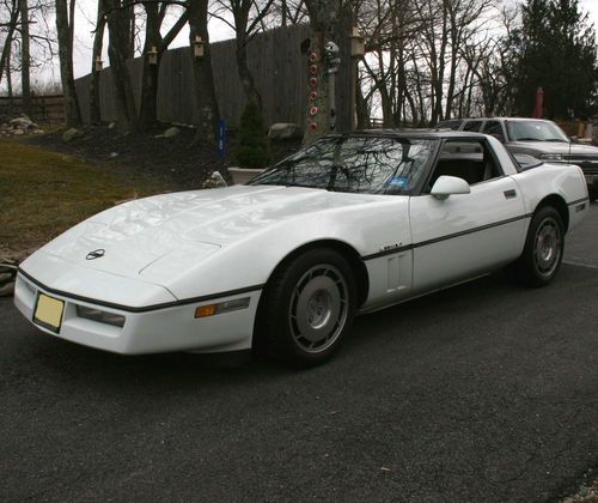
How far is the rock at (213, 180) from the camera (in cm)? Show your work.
Endpoints: (202, 183), (227, 183)
Physical size ≈ 38.8 cm
Apparent size = 227 - 202 = 25 px
Focal length ≈ 660 px
Distance = focal length * physical size / apparent size = 660 * 38.8 / 25 = 1024.3 cm
